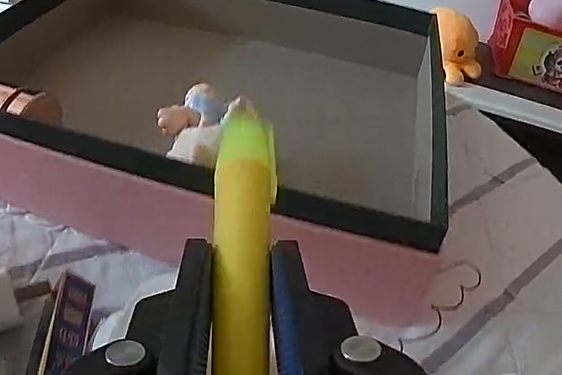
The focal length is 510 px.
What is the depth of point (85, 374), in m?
0.07
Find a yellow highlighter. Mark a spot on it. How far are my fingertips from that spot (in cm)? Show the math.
Where the fingertips would meet: pixel (241, 268), depth ≈ 12.9 cm
Yellow highlighter: pixel (241, 272), depth ≈ 10.0 cm
Ahead = object depth − fingertip depth = 10.0 − 12.9 = -2.9 cm
Right of the fingertips ≈ 0.0 cm
Down from the fingertips ≈ -0.7 cm
Distance = √(ahead² + right² + down²) = √((-2.9)² + 0.0² + (-0.7)²) = 3.0 cm
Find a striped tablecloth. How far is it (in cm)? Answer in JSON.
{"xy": [533, 306], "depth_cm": 20.3}
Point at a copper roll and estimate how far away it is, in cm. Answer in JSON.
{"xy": [8, 96], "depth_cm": 23.9}
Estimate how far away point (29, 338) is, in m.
0.17
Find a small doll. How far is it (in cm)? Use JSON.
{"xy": [201, 126], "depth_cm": 24.0}
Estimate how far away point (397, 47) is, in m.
0.38
